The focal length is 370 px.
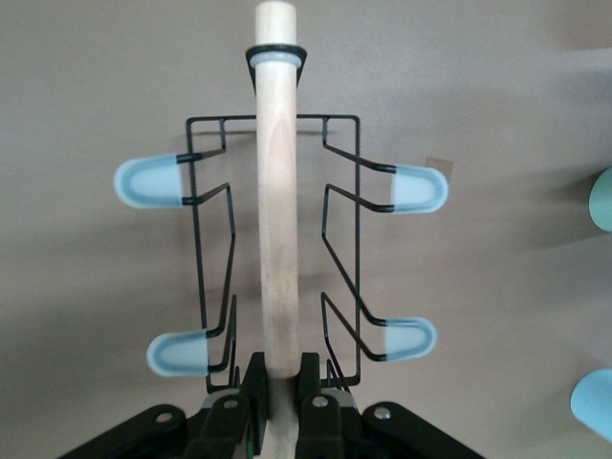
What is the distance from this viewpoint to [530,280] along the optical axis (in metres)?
0.415

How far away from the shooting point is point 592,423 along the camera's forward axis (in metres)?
0.437

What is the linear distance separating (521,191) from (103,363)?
0.460 meters

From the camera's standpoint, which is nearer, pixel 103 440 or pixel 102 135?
pixel 103 440

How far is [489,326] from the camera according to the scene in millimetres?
419

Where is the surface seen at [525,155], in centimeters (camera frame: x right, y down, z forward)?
(22.5, -8.1, 38.2)

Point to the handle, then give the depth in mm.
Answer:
[276,210], 130 mm

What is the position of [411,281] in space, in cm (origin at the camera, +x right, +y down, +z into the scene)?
(10.8, 5.1, 39.1)

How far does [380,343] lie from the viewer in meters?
0.401

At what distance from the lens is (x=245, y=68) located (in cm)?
32.3

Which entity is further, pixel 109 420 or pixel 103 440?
pixel 109 420

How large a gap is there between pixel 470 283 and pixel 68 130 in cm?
41.7

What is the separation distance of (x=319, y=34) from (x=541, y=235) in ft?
1.031

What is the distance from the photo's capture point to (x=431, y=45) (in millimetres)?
343

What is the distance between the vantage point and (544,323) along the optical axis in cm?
43.0

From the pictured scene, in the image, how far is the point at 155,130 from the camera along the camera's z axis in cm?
32.2

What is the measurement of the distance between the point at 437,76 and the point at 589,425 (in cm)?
44.8

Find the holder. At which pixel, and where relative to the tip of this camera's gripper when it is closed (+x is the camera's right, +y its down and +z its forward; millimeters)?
(339,248), offset (41, -48, 207)

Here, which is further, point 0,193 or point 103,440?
point 0,193
